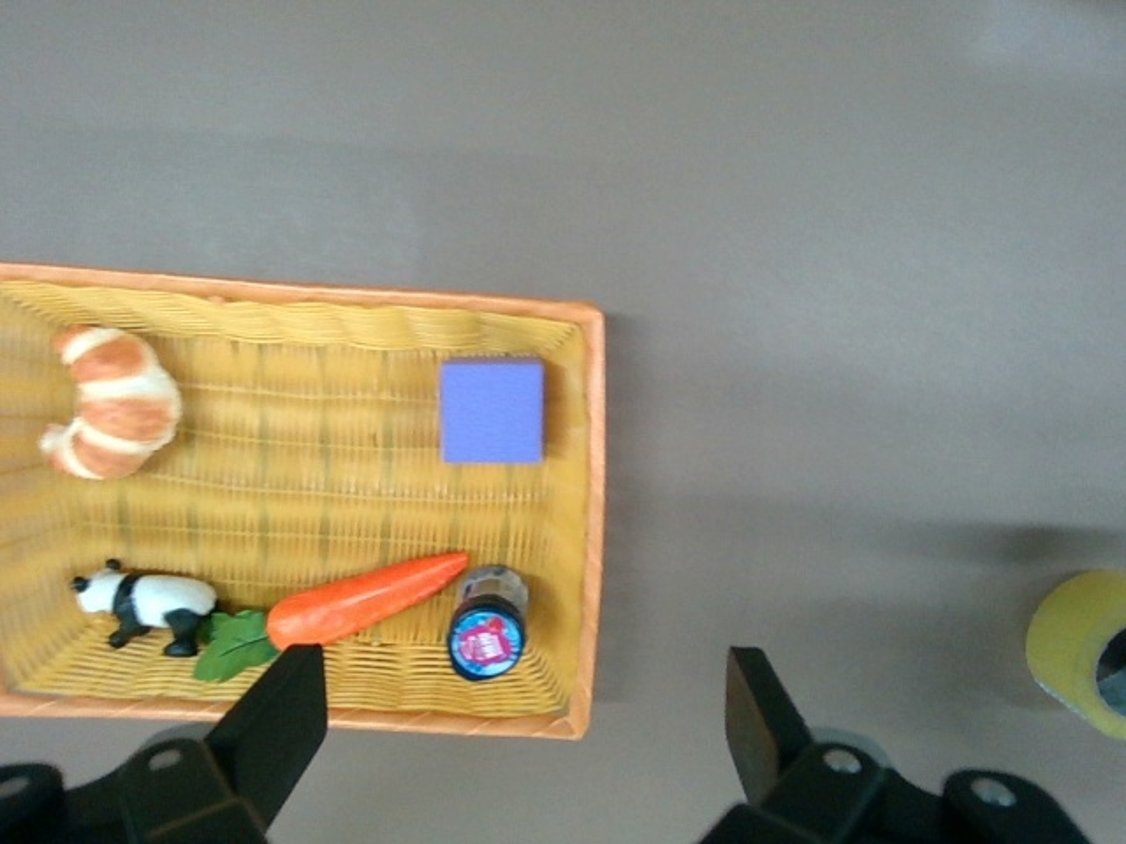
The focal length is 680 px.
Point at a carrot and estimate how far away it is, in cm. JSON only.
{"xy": [366, 600], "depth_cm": 46.6}
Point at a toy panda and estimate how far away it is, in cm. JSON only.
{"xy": [143, 603], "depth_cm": 45.5}
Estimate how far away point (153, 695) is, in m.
0.453
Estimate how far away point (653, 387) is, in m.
0.481
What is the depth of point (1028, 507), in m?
0.510
